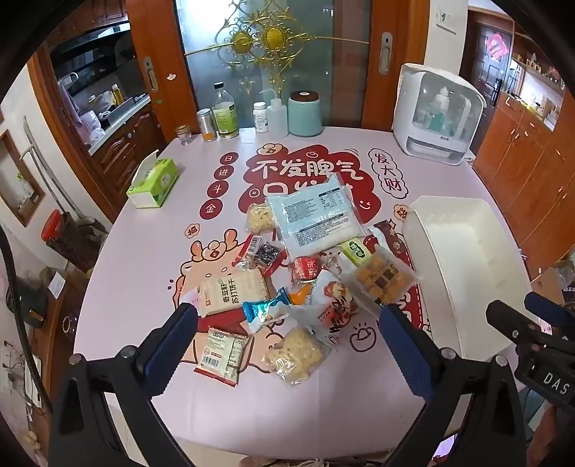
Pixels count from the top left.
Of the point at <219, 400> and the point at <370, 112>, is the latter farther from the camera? yes
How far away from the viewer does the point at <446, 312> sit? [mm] About 254 millimeters from the camera.
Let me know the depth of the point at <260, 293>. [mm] I'd estimate 347 millimeters.
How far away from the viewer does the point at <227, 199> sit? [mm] Approximately 492 millimeters.
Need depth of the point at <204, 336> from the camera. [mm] About 320 millimeters from the camera.
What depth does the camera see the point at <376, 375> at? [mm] It's 272 millimeters away.
